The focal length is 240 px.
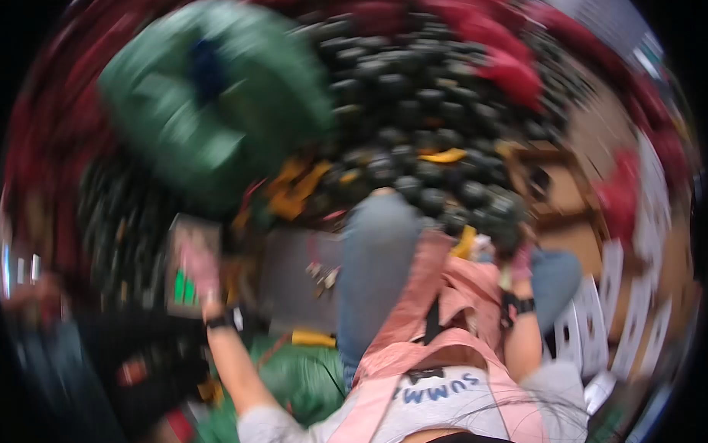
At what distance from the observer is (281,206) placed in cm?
73.5

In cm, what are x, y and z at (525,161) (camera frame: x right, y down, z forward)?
(58.4, -20.9, 62.4)

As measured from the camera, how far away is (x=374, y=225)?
1.183ft

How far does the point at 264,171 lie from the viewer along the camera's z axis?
59.8 cm

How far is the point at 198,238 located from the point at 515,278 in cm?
60.7

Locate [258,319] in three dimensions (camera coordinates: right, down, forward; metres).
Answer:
(-0.332, 0.343, 0.720)

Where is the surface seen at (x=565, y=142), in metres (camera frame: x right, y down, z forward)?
(0.881, -0.332, 0.628)

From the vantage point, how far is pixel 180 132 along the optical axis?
0.417 metres

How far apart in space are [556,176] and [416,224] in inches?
24.74

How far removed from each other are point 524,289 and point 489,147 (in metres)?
0.549

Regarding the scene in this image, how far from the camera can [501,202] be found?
345 millimetres

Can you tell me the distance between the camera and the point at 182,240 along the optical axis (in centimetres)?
37.5

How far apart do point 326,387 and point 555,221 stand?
0.827m

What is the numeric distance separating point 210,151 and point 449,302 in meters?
0.620

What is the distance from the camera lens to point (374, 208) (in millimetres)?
362

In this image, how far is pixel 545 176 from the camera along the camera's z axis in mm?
576

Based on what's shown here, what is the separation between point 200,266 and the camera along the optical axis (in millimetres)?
369
